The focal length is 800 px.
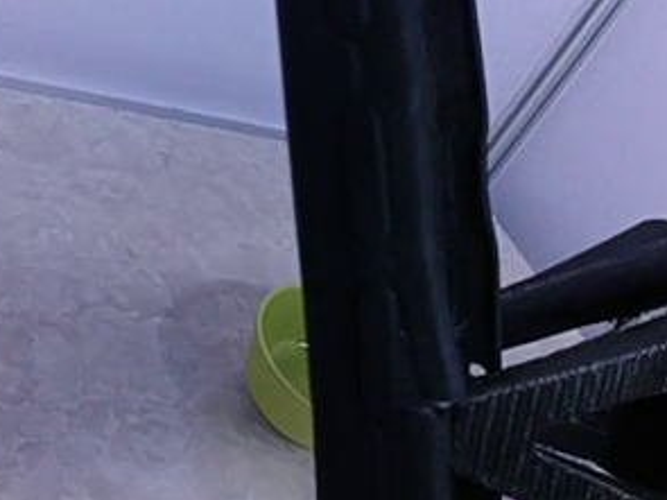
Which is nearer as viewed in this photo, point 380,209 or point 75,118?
point 380,209

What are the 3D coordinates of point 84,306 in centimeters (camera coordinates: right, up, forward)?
(-14.6, -3.5, 45.4)

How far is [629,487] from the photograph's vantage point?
14.1cm

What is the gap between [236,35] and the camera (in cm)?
66.7

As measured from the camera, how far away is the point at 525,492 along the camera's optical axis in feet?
0.459

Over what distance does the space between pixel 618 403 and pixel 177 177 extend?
19.47 inches

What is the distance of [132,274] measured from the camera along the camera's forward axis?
49.8 centimetres

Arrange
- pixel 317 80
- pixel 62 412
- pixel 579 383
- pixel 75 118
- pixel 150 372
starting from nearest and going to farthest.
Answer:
pixel 317 80 < pixel 579 383 < pixel 62 412 < pixel 150 372 < pixel 75 118

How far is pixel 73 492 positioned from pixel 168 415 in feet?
0.267

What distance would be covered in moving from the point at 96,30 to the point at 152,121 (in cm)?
8.8

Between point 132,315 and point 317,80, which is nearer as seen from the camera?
point 317,80

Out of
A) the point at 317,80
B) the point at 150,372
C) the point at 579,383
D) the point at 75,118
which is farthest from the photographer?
the point at 75,118

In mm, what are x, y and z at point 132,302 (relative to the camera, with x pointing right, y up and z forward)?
(-123, -33, 480)

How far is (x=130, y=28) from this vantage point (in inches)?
24.29

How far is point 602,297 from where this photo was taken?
0.187 metres

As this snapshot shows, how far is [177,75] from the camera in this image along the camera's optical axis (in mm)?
671

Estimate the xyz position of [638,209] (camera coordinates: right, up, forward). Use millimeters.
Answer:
(325, 40, 808)

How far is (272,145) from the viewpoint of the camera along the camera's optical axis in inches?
28.08

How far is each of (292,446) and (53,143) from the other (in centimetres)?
27.3

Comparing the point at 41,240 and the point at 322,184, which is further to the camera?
the point at 41,240

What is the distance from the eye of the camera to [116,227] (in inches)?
20.52

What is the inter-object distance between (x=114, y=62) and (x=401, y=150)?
62.4cm

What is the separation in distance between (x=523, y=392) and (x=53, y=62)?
56.7 cm
